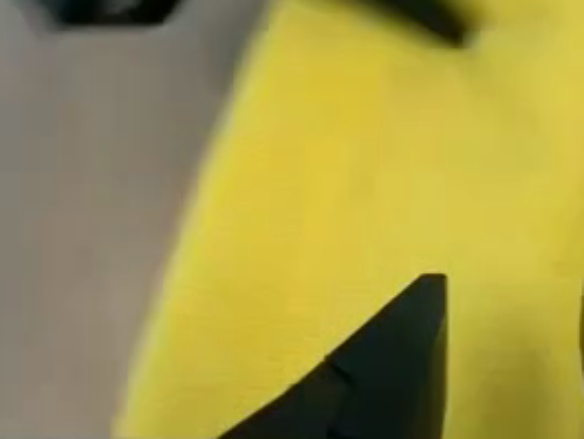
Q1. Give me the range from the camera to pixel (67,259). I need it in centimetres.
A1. 25.1 centimetres

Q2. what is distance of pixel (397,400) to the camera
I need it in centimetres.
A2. 6.6 centimetres

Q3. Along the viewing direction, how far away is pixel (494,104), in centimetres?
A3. 17.2 centimetres

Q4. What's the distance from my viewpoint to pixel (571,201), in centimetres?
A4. 15.4 centimetres

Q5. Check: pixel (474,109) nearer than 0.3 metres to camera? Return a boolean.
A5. True

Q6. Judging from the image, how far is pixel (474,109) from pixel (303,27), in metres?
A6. 0.055 metres

